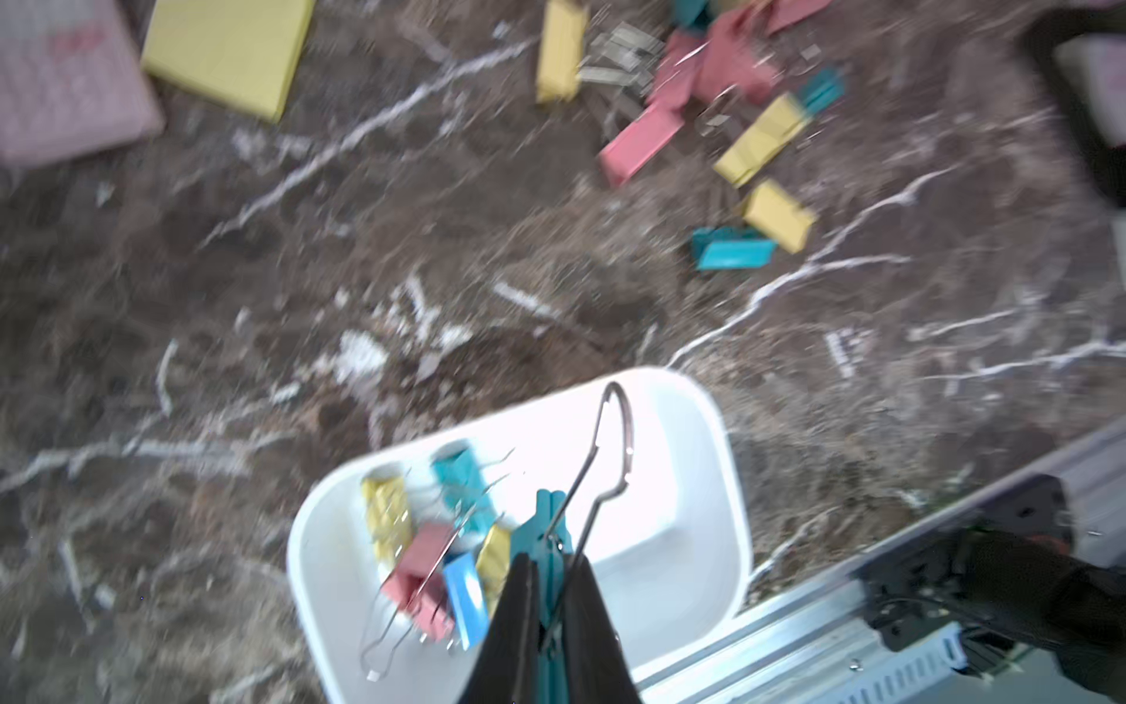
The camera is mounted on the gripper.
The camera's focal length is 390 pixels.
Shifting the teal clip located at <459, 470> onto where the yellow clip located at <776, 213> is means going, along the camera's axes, 8.6 inches right, 6.4 inches up and 1.0 inches forward.
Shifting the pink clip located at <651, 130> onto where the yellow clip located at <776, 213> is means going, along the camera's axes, 3.6 inches right, 2.0 inches down and 0.4 inches forward.
